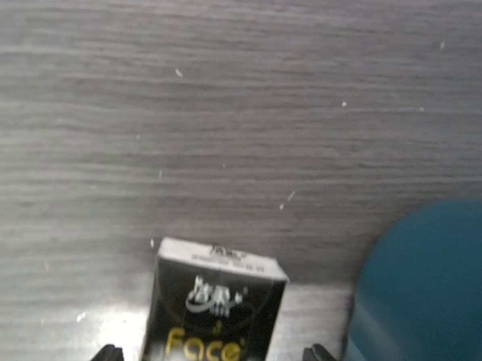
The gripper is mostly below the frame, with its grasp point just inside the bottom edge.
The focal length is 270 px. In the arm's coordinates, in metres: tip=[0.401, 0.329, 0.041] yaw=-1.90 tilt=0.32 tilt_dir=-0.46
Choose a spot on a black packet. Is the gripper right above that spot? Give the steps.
Black packet: at (217, 293)
Going straight down, the gripper lands at: (220, 352)
Offset right in the picture ≈ -0.002 m
Offset up in the picture ≈ 0.021 m
Picture right, in the arm's axes = (cos(yaw), sin(yaw)) = (cos(-1.90), sin(-1.90)) = (-0.323, -0.946)
Picture up, in the arm's axes = (-sin(yaw), cos(yaw)) = (0.946, -0.323)
Move = offset right × picture right + offset up × picture up = -0.002 × (-0.323, -0.946) + 0.021 × (0.946, -0.323) = (0.021, -0.005) m
Target = tip + move = (0.401, 0.329) + (0.021, -0.005) = (0.422, 0.324) m
Distance to move = √(0.021² + (-0.005)²) = 0.022 m
Lined up (within 0.02 m)? 0.022 ≥ 0.02, so no
